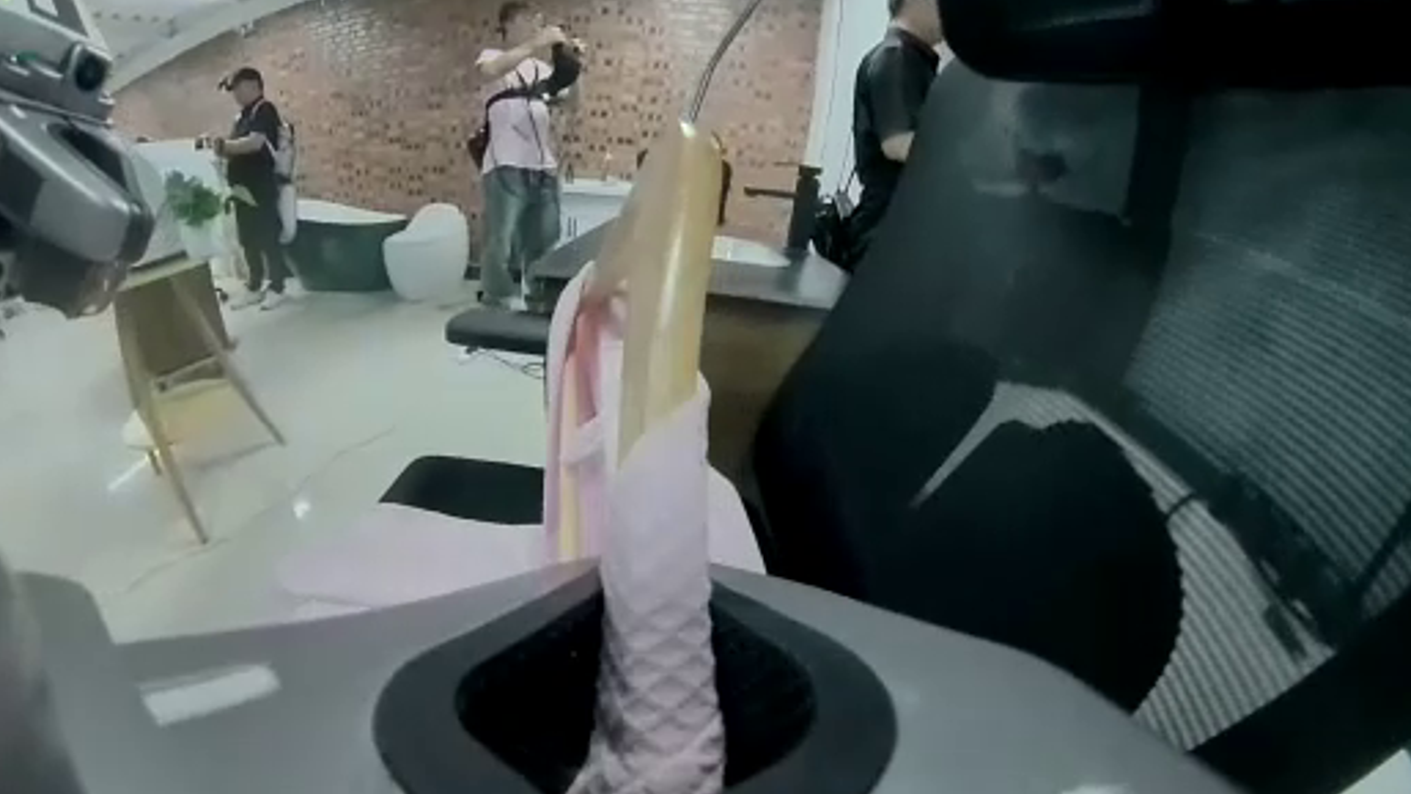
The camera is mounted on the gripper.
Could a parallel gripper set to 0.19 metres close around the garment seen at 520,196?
no
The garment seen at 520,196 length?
0.56 metres
